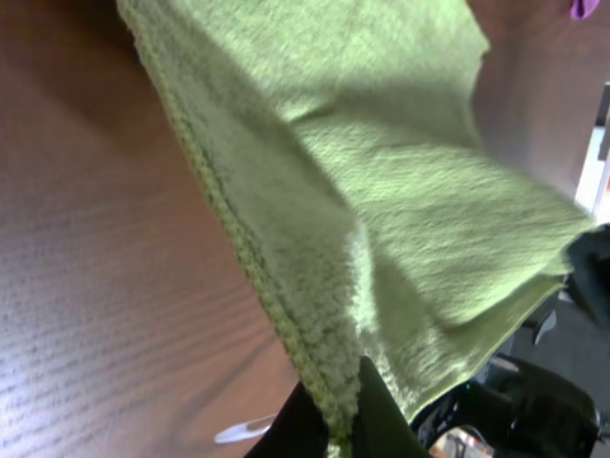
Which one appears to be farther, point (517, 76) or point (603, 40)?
point (603, 40)

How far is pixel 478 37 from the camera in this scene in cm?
34.2

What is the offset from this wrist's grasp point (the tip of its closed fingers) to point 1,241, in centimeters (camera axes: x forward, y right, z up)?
(5.6, -11.1, 3.0)

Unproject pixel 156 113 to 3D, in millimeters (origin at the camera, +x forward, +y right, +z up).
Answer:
(175, -60, 47)

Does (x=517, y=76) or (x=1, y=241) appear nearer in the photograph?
(x=1, y=241)

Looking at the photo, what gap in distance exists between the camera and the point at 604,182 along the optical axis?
1.047m

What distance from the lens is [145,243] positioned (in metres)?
0.189

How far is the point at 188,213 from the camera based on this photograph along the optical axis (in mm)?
199

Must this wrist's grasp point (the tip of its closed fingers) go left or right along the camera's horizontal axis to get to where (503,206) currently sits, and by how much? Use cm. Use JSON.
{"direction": "right", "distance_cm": 11.3}

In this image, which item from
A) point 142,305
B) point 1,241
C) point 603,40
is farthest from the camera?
point 603,40

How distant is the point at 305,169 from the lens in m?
0.219

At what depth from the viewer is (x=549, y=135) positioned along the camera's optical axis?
58.1 cm

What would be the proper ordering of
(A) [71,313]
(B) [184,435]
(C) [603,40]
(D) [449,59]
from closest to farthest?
1. (A) [71,313]
2. (B) [184,435]
3. (D) [449,59]
4. (C) [603,40]

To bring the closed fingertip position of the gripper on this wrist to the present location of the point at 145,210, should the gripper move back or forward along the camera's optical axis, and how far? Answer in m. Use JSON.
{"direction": "forward", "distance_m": 0.089}

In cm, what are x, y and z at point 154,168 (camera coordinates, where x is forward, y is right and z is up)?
(18.1, -6.4, 2.6)

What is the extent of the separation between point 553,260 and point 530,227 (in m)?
0.031

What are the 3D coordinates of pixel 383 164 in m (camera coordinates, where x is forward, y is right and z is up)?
(0.244, 0.047, 0.038)

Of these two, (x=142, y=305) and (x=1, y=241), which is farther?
(x=142, y=305)

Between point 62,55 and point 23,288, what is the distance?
8.5 centimetres

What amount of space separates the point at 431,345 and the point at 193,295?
12.5 centimetres

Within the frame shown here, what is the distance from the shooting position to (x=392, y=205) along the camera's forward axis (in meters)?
0.235

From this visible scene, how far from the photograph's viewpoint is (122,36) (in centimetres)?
15.7

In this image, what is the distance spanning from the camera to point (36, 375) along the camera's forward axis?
0.172m

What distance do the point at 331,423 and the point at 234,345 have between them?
7.44 inches

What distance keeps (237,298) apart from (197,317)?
0.025 m

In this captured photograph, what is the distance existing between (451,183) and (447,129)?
11.6 centimetres

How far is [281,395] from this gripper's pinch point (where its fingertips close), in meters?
0.217
